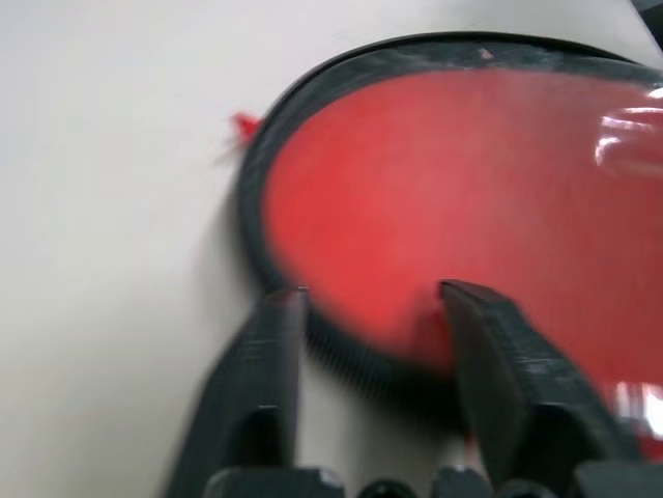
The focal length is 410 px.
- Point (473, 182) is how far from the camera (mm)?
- 149 mm
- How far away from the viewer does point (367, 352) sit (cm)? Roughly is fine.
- 10 cm
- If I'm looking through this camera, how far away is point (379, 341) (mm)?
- 106 mm
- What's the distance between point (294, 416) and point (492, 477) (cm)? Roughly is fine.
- 4 cm
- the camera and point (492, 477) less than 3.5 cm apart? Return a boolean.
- false
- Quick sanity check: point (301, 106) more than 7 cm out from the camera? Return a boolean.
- true
